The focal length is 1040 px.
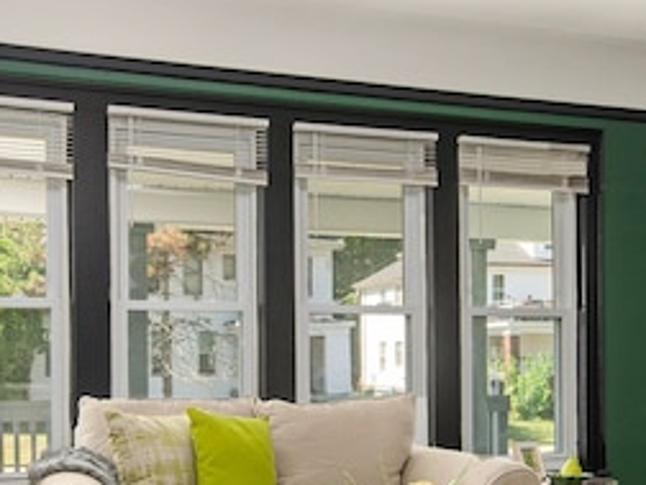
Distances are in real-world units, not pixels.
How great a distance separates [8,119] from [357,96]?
4.90ft

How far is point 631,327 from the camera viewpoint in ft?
16.5

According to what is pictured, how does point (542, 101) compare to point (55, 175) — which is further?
point (542, 101)

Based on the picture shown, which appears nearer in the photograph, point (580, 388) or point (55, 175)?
point (55, 175)

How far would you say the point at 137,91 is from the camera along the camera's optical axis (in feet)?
14.1

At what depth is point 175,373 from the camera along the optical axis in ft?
14.2

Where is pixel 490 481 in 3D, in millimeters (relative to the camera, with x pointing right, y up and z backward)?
(569, -810, -3484)

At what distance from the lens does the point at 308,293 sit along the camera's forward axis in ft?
14.9

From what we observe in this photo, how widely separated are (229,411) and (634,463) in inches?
86.0

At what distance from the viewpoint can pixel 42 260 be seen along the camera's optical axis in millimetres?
4166

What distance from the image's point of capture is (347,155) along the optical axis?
4625 mm

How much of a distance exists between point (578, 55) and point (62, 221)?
2.55m

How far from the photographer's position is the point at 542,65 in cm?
498

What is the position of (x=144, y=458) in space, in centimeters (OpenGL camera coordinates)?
(-62, -74, -352)

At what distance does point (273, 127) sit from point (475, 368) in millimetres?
1455

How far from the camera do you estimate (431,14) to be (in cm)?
468

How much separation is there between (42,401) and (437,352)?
175 centimetres

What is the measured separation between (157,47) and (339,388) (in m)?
1.65

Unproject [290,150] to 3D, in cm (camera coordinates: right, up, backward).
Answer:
(-14, 39, -453)

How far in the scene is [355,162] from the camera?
463cm
